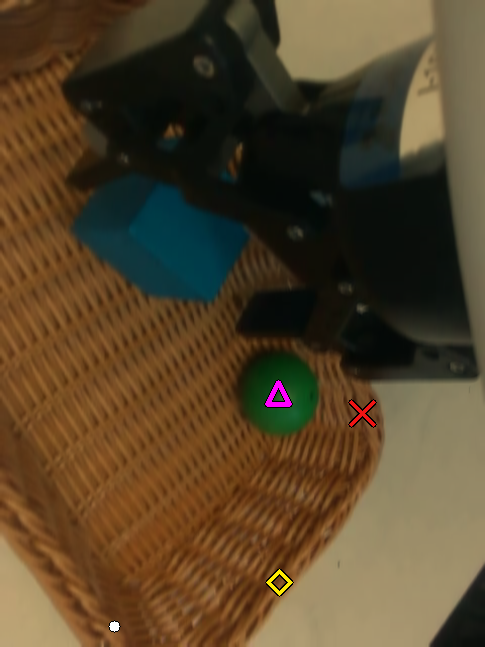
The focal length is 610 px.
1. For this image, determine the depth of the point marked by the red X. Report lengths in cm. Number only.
35.0
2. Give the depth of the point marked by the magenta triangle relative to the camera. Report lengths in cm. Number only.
31.2
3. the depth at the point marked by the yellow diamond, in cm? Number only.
31.3
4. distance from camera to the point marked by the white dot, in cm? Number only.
25.9
